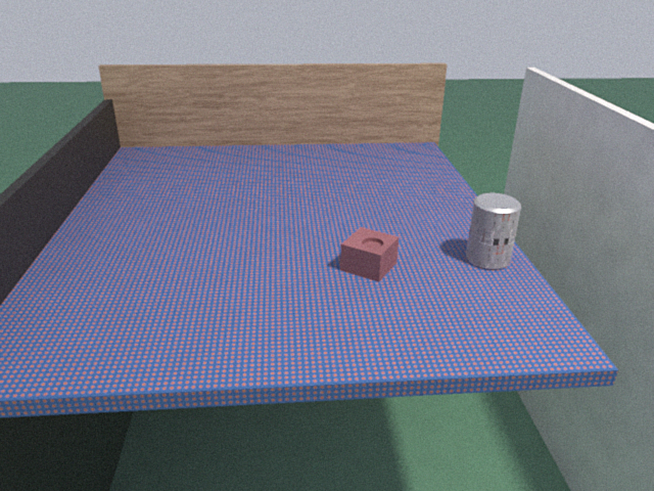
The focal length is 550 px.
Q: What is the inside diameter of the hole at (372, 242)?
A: 35 millimeters
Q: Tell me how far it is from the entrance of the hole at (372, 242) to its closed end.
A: 7 millimeters
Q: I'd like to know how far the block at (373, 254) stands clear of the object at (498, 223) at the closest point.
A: 120 millimeters
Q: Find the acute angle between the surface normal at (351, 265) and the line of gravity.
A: 90°
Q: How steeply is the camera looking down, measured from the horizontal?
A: 28°
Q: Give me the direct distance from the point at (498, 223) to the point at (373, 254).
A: 204 millimeters
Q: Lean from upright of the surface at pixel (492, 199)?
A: 90°
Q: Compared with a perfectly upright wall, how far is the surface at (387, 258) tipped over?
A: 0°
